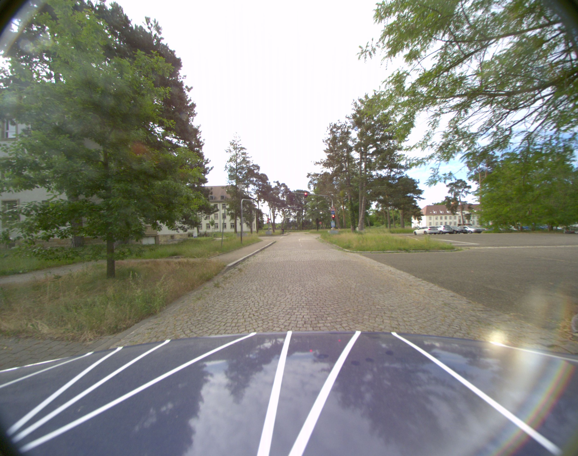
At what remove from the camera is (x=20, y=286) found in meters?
6.19

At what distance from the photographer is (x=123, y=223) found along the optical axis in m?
5.03

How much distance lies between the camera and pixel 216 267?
7716 mm

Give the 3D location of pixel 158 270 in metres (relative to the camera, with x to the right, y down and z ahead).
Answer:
(-4.87, 1.48, 7.49)

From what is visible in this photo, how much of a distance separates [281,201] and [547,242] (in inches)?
1745

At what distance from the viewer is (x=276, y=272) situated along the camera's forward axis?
7743mm

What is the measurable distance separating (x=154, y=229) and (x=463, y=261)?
486 inches

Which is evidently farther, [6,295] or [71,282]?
[71,282]

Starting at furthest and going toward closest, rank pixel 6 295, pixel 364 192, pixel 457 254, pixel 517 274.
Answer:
1. pixel 364 192
2. pixel 457 254
3. pixel 517 274
4. pixel 6 295

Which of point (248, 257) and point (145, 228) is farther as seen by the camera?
point (248, 257)

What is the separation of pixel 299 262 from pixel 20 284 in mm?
9124

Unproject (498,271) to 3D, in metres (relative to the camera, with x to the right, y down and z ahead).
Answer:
(7.17, 1.43, 6.98)

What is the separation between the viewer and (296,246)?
18729 mm

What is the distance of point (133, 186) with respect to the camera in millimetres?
5824

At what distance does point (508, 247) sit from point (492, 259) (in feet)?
24.3

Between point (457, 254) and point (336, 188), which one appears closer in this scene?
point (457, 254)

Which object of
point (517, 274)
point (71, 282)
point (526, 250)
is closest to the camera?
point (71, 282)

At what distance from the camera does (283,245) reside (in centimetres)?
2036

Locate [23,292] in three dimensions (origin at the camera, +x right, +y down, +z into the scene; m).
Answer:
(-7.11, 1.65, 5.40)

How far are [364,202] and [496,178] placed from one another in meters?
27.5

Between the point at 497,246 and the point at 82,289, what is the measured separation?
23.0 meters

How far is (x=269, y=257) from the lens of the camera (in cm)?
1209

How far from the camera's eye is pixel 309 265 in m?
8.82
